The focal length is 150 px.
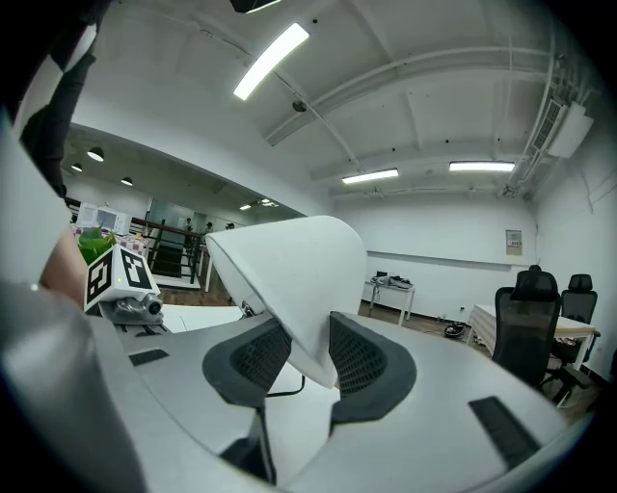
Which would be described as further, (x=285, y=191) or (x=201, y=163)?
(x=285, y=191)

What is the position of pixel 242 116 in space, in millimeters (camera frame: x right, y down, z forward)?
(-1473, -2682, 2395)

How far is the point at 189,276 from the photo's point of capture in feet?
7.36

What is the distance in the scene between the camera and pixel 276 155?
3223mm

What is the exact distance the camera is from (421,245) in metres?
3.08

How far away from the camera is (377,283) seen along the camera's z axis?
7.955 ft

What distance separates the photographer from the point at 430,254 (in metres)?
2.92

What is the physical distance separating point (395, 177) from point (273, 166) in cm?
306.3

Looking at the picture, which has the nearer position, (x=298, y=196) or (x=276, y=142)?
(x=276, y=142)

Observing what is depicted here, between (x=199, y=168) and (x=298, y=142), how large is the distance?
87.59 inches

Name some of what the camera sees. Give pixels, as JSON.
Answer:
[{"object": "shade", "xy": [289, 279]}]

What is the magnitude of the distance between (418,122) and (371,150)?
1.18m

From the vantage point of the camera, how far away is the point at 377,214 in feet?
13.04

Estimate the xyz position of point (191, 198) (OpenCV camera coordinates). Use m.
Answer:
(-5.316, -1.900, 5.285)

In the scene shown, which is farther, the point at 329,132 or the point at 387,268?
the point at 387,268

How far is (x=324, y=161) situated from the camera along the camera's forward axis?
3566 mm

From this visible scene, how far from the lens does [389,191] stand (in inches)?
134.91

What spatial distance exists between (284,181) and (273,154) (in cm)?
72.2
